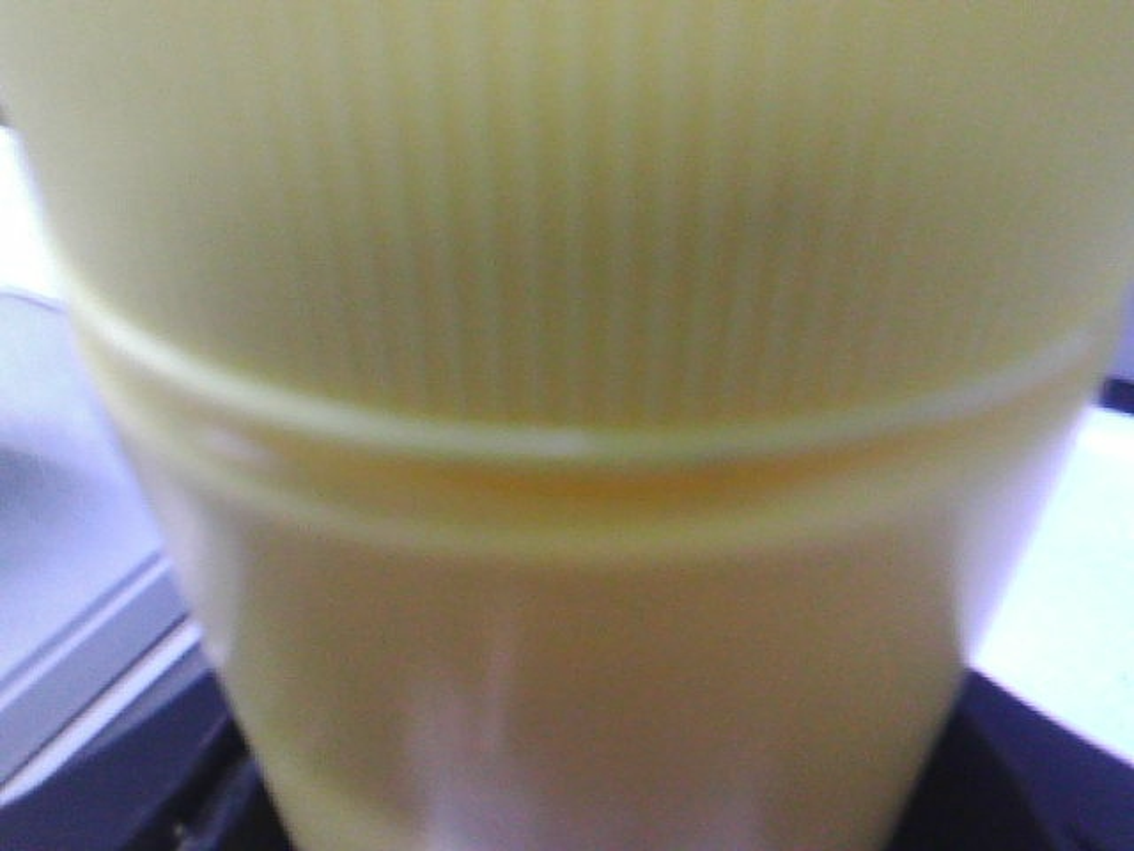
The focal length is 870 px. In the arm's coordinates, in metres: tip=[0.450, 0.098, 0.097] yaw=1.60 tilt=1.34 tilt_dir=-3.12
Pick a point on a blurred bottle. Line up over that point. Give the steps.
Blurred bottle: at (567, 428)
Spot straight below the gripper: (584, 644)
Gap right in the image ≈ -0.002 m
Gap up in the image ≈ 0.022 m
Image right, in the arm's axes = (cos(yaw), sin(yaw)) = (cos(1.60), sin(1.60)) = (-0.029, 1.000)
Image up, in the arm's axes = (-sin(yaw), cos(yaw)) = (-1.000, -0.029)
Move = gap right × image right + gap up × image up = -0.002 × (-0.029, 1.000) + 0.022 × (-1.000, -0.029) = (-0.022, -0.003) m
Goal = tip + move = (0.450, 0.098) + (-0.022, -0.003) = (0.428, 0.095) m
Distance to move = √((-0.022)² + (-0.003)²) = 0.022 m
Lined up before the move (within 0.02 m)? 0.022 ≥ 0.02, so no
